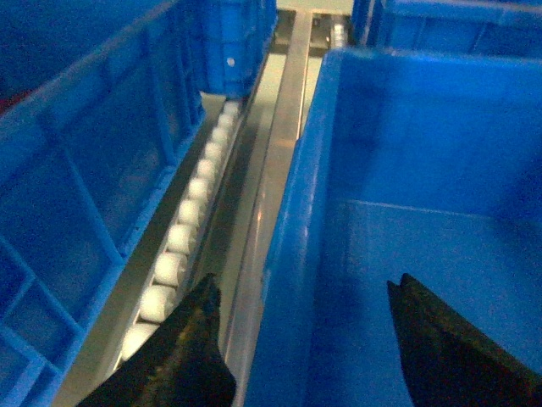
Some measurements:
[request] Tell me the end-effector-frame translation to the blue box at pixel (475,27). Give it in inches.
[reply] right by 8.2, up by 2.1 and forward by 13.7
[request] Find the distance between the blue crate at pixel (415,178) and the camera. Give it in inches.
[reply] 12.9
